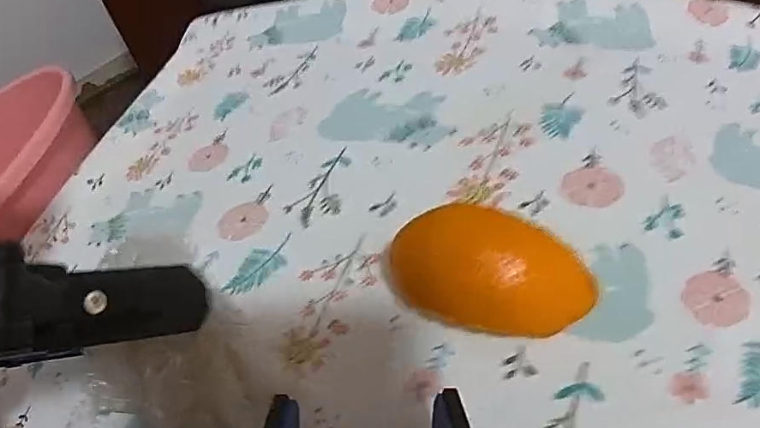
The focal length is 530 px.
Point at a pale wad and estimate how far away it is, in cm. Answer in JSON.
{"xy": [188, 384], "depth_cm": 17.2}
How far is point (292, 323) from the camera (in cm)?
17.9
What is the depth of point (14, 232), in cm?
25.8
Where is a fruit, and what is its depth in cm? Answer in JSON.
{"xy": [492, 287], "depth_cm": 14.5}
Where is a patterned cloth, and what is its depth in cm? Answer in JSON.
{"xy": [749, 393], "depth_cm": 11.8}
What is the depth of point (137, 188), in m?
0.26
